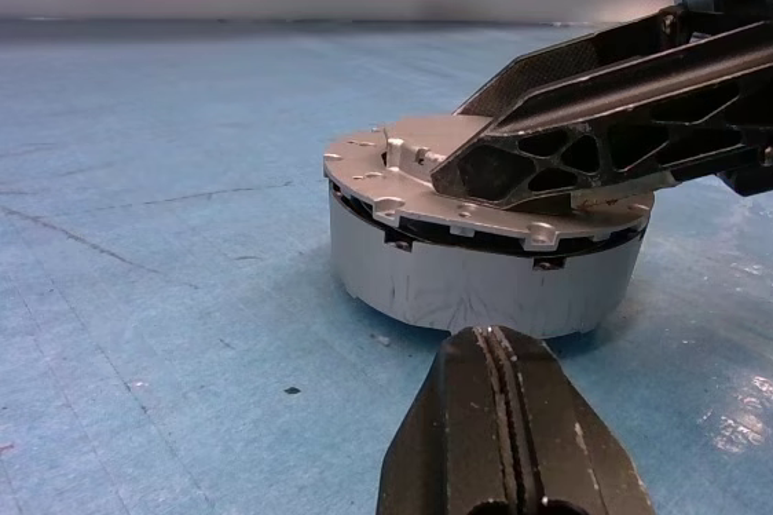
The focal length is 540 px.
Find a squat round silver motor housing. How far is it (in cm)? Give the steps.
Location: (438, 262)
Edge pixels: (331, 215), (642, 235)
Apparent size = √((642 − 331)² + (235 − 215)²) = 312 px
True size ≈ 8.2 cm
Distance from the camera = focal length × true size / apparent size = 540 × 8.2 / 312 = 14.2 cm
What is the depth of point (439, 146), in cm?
14.5
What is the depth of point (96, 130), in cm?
27.0
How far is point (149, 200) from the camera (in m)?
0.210
